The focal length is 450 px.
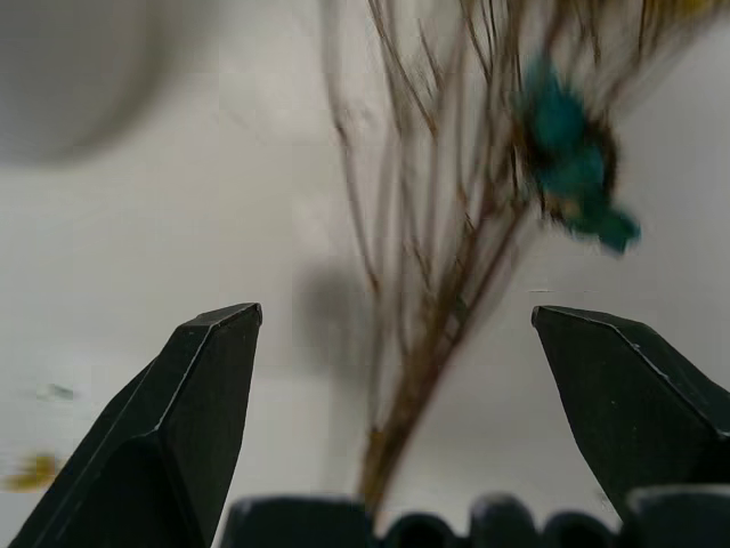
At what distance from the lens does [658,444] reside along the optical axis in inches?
2.64

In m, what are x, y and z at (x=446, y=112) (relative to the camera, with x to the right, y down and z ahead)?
(0.024, -0.045, 0.127)

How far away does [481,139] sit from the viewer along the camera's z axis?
0.126 m

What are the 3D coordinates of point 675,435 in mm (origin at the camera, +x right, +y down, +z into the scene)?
(45, 23, 64)

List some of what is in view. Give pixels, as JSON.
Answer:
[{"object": "teal tie", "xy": [569, 171]}]

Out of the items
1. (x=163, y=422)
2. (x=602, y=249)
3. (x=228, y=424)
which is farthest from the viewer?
(x=602, y=249)

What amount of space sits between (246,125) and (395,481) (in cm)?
10.7

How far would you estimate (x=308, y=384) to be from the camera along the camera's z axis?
12.6 centimetres

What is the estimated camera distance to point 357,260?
129 millimetres

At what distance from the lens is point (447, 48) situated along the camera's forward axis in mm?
126

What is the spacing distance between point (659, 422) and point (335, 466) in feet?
0.270

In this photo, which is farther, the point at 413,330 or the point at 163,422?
the point at 413,330

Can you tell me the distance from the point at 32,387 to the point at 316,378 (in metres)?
0.082

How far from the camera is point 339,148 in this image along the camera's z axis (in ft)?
0.422

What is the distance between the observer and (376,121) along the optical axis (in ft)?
0.421

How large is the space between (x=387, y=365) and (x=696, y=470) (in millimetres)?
76

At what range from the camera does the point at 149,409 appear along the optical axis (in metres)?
0.061

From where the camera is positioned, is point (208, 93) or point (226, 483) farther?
point (208, 93)
